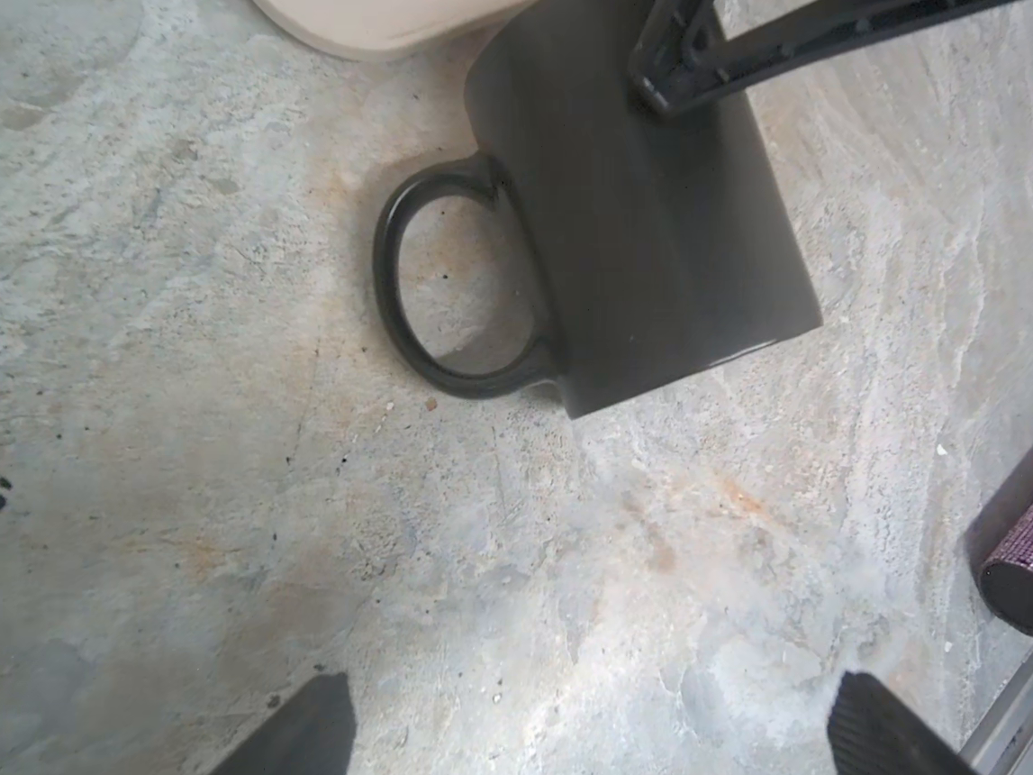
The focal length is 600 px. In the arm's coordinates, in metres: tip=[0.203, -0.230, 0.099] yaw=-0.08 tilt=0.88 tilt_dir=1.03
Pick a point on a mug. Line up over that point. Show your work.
Mug: at (649, 207)
Where the gripper would land: (449, 626)
Error right in the picture ≈ 0.029 m
Error up in the picture ≈ 0.100 m
Picture right, in the arm's axes = (cos(yaw), sin(yaw)) = (cos(-0.08), sin(-0.08)) = (0.997, -0.080)
Picture up, in the arm's axes = (-sin(yaw), cos(yaw)) = (0.080, 0.997)
Move = error right × picture right + error up × picture up = 0.029 × (0.997, -0.080) + 0.100 × (0.080, 0.997) = (0.037, 0.097) m
New position = tip + move = (0.203, -0.230) + (0.037, 0.097) = (0.240, -0.133) m
Distance to move = √(0.037² + 0.097²) = 0.104 m
Lined up before the move (within 0.02 m)? 0.104 ≥ 0.02, so no
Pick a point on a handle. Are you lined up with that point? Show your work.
Handle: at (457, 177)
Where the gripper would land: (449, 626)
Error right in the picture ≈ -0.012 m
Error up in the picture ≈ 0.120 m
Picture right, in the arm's axes = (cos(yaw), sin(yaw)) = (cos(-0.08), sin(-0.08)) = (0.997, -0.080)
Picture up, in the arm's axes = (-sin(yaw), cos(yaw)) = (0.080, 0.997)
Move = error right × picture right + error up × picture up = -0.012 × (0.997, -0.080) + 0.120 × (0.080, 0.997) = (-0.002, 0.121) m
New position = tip + move = (0.203, -0.230) + (-0.002, 0.121) = (0.201, -0.109) m
Distance to move = √((-0.002)² + 0.121²) = 0.121 m
Lined up (within 0.02 m)? 0.121 ≥ 0.02, so no
